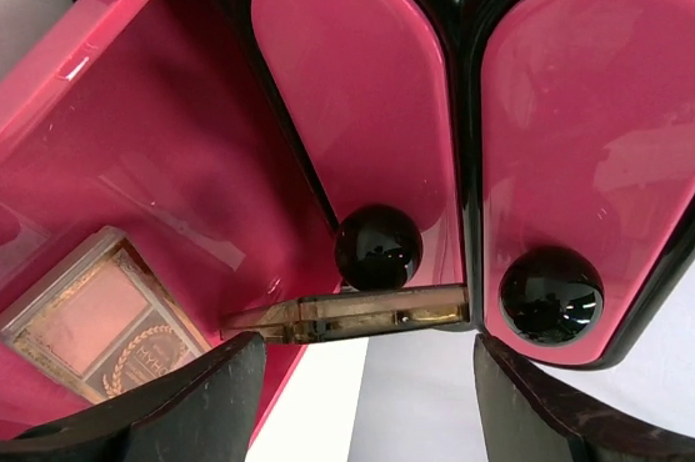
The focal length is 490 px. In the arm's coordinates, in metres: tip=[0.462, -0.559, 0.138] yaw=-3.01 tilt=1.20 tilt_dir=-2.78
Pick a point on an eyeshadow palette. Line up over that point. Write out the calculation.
Eyeshadow palette: pixel (100, 326)
Where the gripper would land: (290, 317)
Gap right in the image ≈ -0.022 m
Gap up in the image ≈ -0.006 m
Image right, in the arm's axes = (cos(yaw), sin(yaw)) = (cos(-3.01), sin(-3.01)) = (-0.991, -0.131)
Image up, in the arm's axes = (-sin(yaw), cos(yaw)) = (0.131, -0.991)
Move = gap right × image right + gap up × image up = -0.022 × (-0.991, -0.131) + (-0.006) × (0.131, -0.991) = (0.021, 0.009) m
Target = tip + move = (0.462, -0.559) + (0.021, 0.009) = (0.483, -0.550) m
Distance to move = √(0.021² + 0.009²) = 0.023 m
Lined up before moving (within 0.02 m)? 0.023 ≥ 0.02, so no
